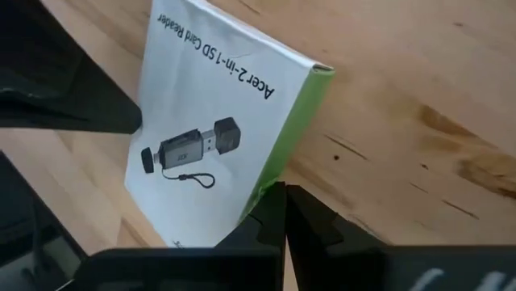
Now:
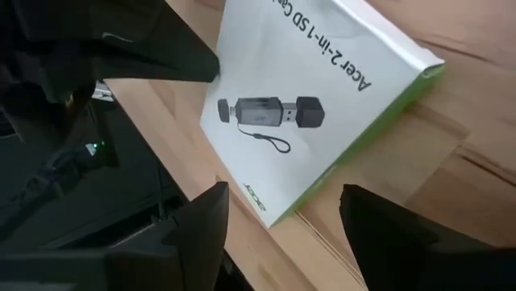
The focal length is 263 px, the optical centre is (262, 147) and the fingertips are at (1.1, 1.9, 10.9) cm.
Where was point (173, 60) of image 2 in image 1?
[95, 115]
